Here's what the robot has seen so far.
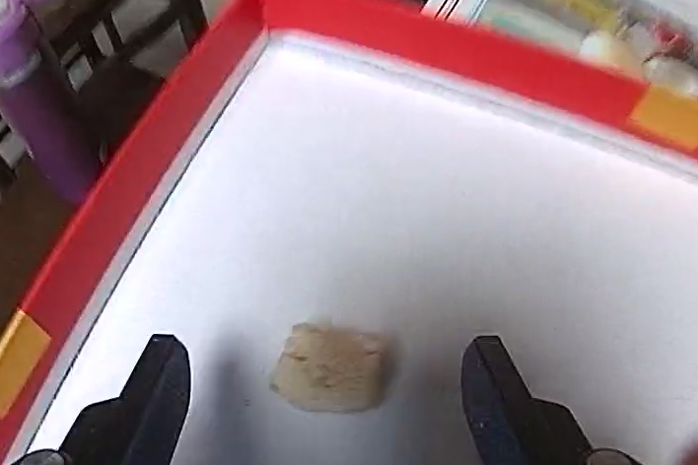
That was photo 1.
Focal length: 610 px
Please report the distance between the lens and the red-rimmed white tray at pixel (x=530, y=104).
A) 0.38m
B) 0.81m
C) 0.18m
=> C)
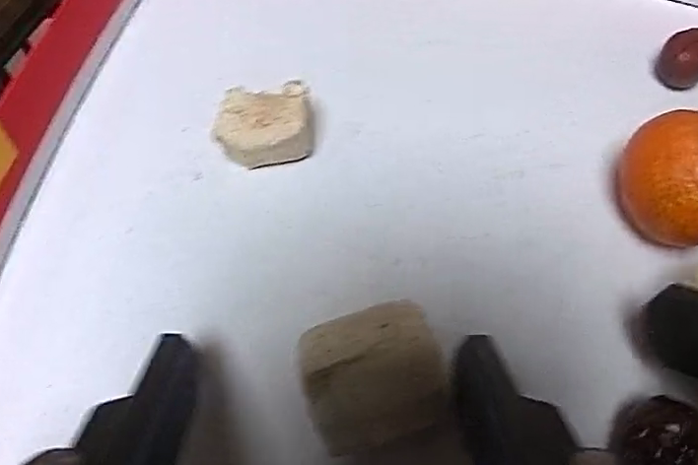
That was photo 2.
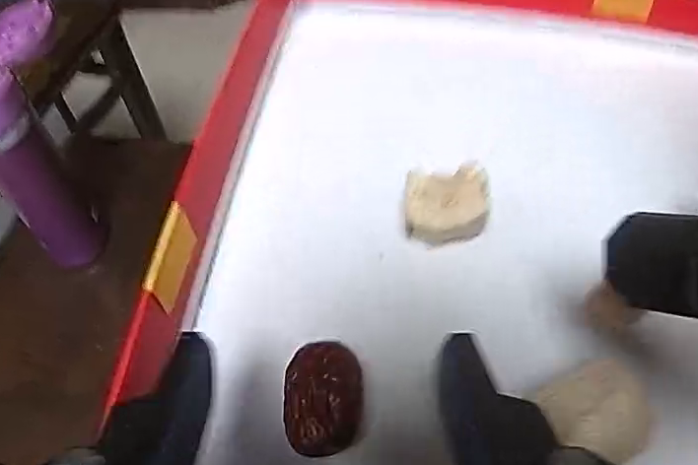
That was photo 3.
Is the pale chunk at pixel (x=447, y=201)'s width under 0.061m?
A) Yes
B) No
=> A)
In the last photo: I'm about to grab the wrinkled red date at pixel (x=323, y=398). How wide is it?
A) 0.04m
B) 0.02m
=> B)
